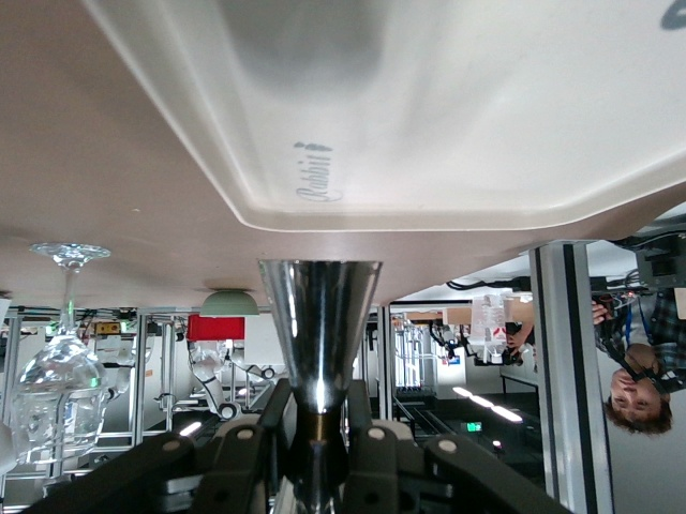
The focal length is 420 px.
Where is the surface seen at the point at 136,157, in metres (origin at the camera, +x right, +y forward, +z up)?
(-0.099, 0.194, 0.049)

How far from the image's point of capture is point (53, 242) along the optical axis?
0.381 m

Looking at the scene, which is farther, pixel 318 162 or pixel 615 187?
pixel 615 187

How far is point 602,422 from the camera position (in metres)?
0.364

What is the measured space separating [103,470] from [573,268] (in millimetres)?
397

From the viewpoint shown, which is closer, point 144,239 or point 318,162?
point 318,162

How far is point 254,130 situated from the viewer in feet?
0.533

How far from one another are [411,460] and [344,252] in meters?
0.353

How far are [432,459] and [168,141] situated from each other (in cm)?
15.9

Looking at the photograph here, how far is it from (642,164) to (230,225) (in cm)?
26.9

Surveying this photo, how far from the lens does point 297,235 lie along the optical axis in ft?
1.204

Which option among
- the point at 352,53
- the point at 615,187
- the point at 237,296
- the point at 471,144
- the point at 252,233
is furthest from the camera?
the point at 237,296

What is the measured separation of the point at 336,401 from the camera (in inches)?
5.01

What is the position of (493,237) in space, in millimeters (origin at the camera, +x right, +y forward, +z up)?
(136, 384, 23)

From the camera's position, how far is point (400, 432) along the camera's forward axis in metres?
0.128

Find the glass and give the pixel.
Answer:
[63,364]

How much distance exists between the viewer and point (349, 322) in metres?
0.120

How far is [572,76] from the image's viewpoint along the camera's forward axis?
13.1 centimetres

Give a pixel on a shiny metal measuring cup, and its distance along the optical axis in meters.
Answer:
[318, 321], 0.116 meters
